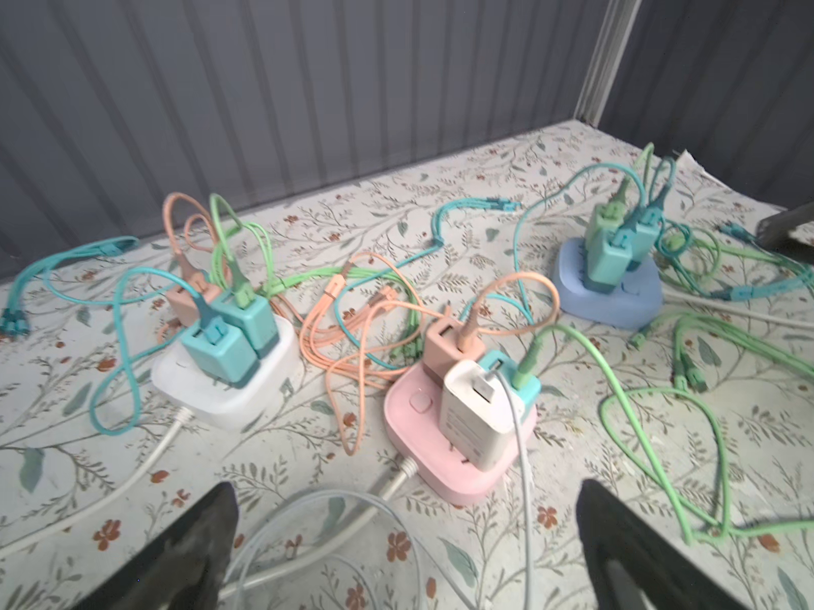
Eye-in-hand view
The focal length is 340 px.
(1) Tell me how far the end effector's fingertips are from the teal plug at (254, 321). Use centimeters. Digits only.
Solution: 20.6
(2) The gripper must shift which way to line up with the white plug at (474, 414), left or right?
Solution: right
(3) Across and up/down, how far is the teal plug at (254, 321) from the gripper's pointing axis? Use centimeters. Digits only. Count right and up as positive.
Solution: [-11.2, -4.0]
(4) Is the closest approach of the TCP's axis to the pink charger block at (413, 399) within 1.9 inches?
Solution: no
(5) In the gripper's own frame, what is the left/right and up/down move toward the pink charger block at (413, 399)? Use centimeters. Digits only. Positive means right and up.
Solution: [0.9, -9.3]
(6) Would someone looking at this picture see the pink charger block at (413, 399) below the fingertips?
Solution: no
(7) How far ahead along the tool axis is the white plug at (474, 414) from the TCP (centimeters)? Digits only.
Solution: 8.7
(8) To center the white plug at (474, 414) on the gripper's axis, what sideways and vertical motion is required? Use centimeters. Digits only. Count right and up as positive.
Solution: [4.1, -5.3]
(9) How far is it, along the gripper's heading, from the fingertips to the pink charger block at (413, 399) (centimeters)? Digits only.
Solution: 14.5
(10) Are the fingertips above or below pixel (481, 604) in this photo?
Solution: above
